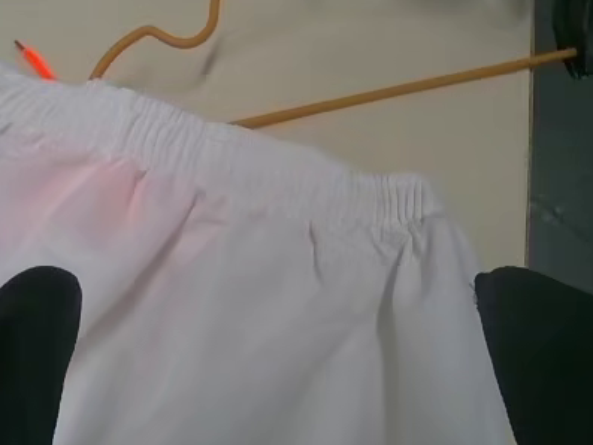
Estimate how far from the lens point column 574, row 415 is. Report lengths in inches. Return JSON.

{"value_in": 3.1}

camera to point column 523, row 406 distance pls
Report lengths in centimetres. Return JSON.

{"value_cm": 9.1}

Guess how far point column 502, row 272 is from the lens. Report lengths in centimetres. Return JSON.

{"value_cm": 10.3}

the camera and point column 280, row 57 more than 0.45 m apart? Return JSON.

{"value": false}

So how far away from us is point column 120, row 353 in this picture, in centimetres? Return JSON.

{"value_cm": 17.0}

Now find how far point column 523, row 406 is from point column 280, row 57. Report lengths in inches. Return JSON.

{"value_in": 8.5}

